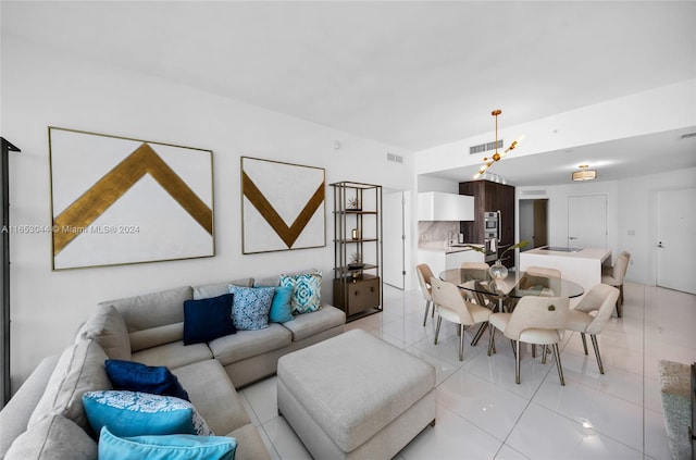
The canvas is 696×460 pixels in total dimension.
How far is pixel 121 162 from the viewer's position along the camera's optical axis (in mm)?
2406

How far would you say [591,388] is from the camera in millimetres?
2229

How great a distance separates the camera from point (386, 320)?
3801 millimetres

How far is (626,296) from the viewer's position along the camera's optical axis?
475 centimetres

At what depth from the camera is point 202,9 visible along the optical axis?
1.80 metres

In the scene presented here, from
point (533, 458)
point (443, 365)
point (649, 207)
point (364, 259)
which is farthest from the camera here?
point (649, 207)

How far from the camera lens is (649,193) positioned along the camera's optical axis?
5.42 m

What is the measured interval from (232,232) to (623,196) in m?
8.33

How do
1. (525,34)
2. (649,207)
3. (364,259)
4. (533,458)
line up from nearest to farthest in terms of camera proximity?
(533,458), (525,34), (364,259), (649,207)

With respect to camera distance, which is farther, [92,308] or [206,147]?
[206,147]

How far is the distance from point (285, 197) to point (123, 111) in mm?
1790

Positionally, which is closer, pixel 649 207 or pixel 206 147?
pixel 206 147

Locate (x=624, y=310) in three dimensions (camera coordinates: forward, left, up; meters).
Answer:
(4.05, -4.41, -1.28)

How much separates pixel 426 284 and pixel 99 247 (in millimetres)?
3667

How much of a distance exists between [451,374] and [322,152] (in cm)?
325

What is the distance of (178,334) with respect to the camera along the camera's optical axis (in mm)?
2348

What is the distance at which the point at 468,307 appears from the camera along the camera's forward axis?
2967 mm

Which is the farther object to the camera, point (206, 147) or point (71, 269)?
point (206, 147)

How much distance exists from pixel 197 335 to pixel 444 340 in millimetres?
2719

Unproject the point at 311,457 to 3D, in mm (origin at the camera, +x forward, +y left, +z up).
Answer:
(1665, 239, -1490)

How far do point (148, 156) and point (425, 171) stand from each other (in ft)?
14.7

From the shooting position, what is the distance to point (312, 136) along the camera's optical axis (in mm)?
3746

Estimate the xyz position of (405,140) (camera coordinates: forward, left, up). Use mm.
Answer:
(4609, -1036, 1618)
